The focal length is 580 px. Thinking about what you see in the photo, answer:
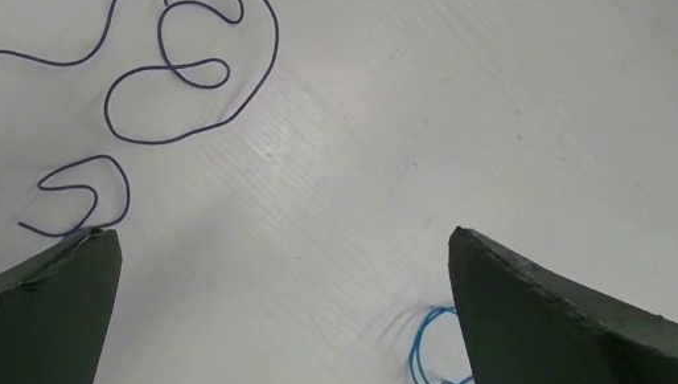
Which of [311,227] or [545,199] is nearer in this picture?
[311,227]

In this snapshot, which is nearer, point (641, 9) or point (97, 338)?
point (97, 338)

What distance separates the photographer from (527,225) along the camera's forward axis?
38.2cm

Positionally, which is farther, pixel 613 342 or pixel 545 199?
pixel 545 199

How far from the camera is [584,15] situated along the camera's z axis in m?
0.390

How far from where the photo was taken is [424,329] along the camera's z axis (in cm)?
36.1

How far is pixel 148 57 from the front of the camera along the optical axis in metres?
0.300

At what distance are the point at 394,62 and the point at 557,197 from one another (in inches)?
5.59

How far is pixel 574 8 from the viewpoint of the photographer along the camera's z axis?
1.270ft

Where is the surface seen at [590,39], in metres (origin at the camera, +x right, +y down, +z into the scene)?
(0.166, -0.102, 0.392)

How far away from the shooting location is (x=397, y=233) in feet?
1.154

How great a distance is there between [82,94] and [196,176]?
0.074 m

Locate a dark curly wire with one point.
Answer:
[107,102]

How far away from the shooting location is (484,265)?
126 mm

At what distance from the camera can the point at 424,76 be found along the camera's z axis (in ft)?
1.161

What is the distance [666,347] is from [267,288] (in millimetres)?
266

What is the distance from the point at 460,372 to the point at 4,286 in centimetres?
32.0

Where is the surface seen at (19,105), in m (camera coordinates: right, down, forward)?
(-0.165, -0.045, 0.280)
